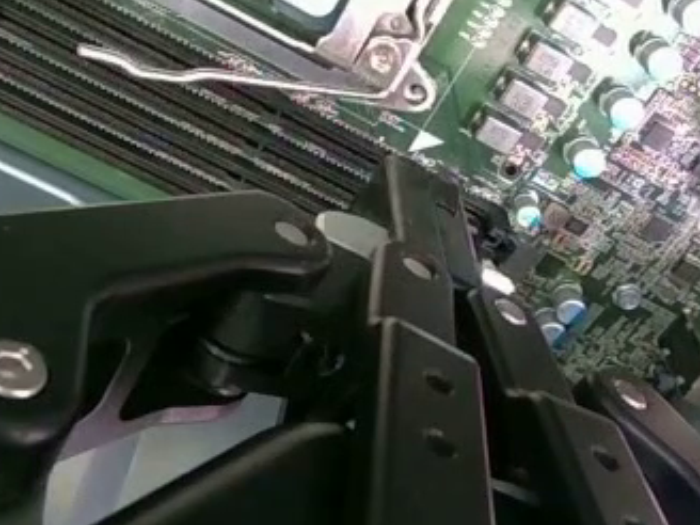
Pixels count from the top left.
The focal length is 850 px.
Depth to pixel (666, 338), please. about 0.240 m
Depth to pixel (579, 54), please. about 0.201 m
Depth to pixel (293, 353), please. about 0.109 m
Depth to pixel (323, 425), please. about 0.088 m
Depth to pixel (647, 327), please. about 0.242 m
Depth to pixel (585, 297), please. about 0.237 m
